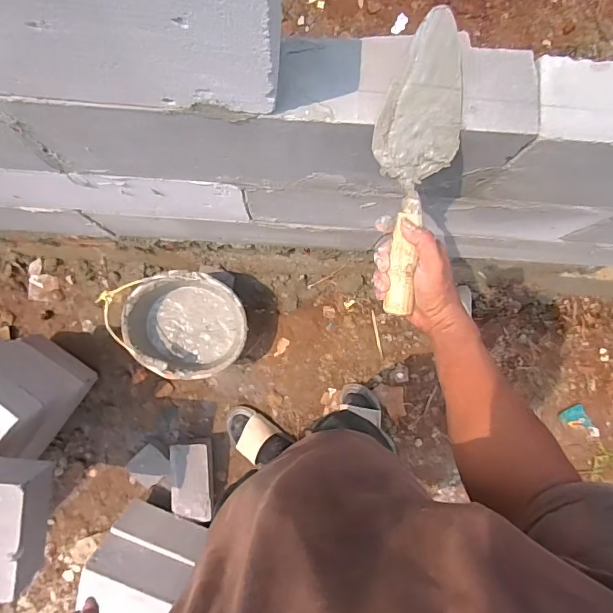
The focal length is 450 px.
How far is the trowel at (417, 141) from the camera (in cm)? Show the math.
Opposite edges: (459, 32), (384, 302)
Real size ≈ 29.6 cm
Size in pixels = √((459 - 384)² + (302 - 32)²) = 280 px
Depth = focal length · real size / size in pixels = 450 · 29.6 / 280 = 47.6 cm
